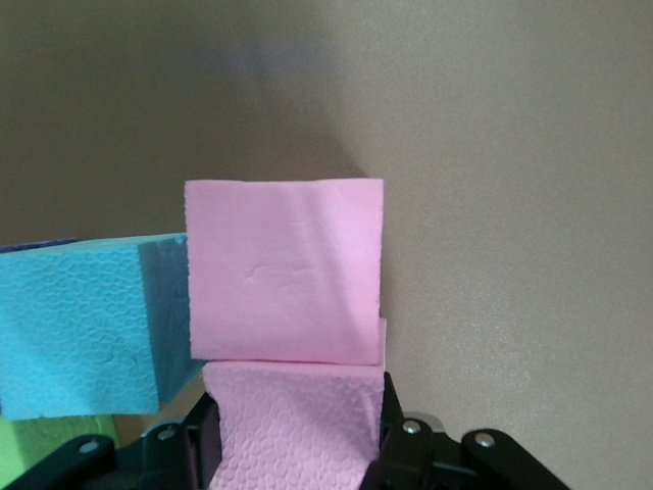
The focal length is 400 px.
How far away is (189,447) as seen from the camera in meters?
0.109

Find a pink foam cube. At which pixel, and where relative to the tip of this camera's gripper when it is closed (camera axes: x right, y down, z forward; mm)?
(297, 423), offset (1, -4, -40)

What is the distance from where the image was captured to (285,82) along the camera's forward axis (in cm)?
17.6

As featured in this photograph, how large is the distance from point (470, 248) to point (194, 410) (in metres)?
0.130

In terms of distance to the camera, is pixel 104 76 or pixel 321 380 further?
pixel 104 76

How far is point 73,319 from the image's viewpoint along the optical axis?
131 millimetres

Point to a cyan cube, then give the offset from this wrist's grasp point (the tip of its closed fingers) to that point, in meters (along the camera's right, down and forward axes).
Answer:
[77, 327], offset (-0.073, -0.033, -0.033)

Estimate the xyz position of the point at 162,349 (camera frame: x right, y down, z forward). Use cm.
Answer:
(-5.7, 3.6, 13.6)

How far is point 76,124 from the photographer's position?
0.187 m

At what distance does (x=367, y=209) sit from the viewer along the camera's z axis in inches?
4.63

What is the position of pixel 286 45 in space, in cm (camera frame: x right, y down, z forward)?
(-1.9, -8.9, 17.4)

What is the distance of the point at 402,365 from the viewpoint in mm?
186

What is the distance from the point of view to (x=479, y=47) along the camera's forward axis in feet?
0.550

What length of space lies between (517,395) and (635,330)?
59 millimetres

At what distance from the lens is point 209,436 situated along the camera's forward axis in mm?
125

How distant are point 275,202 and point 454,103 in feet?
0.330

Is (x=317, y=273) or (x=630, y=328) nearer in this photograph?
(x=317, y=273)

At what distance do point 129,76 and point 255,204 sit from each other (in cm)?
11.5

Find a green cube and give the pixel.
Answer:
(41, 449)

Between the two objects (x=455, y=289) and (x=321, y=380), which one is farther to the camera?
(x=455, y=289)
